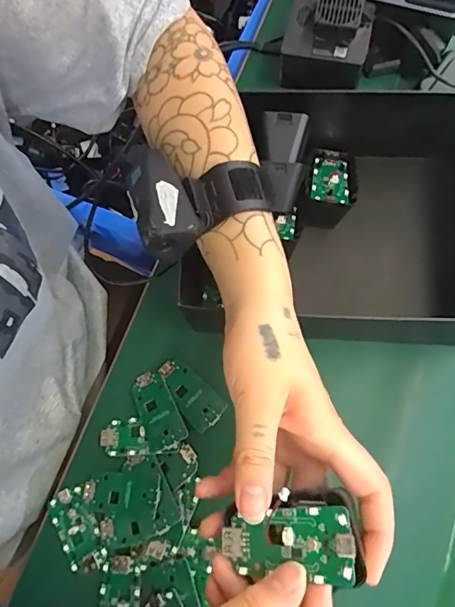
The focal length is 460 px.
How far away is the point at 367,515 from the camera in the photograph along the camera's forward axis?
0.758 feet

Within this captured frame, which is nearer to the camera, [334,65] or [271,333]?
[271,333]

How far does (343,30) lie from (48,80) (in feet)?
0.90

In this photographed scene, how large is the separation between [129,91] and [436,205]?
10.73 inches

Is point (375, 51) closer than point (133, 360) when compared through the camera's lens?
No

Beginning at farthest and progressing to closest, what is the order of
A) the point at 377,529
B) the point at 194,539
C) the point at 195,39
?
the point at 194,539 > the point at 195,39 > the point at 377,529

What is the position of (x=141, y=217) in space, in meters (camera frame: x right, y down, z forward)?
(-0.050, -0.050, 0.268)

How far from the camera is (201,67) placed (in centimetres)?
29.6

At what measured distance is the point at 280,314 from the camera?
0.26 m

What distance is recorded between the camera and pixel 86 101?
0.31 meters

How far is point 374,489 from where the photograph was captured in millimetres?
233

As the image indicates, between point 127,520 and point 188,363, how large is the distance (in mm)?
129

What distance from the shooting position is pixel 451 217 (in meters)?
0.40

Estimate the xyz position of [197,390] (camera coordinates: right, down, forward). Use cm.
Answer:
(-2.5, 7.2, 38.5)

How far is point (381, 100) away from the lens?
370 millimetres

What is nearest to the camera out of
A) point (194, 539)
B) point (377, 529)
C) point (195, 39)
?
point (377, 529)

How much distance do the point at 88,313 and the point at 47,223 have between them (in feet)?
0.38

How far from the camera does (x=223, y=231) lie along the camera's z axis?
284mm

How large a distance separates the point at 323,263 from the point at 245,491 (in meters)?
0.24

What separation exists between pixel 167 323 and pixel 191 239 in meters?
0.15

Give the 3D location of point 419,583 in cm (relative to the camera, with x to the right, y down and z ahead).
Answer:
(15.0, 21.8, 36.0)

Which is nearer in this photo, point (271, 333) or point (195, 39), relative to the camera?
point (271, 333)

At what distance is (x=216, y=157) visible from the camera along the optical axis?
0.956ft
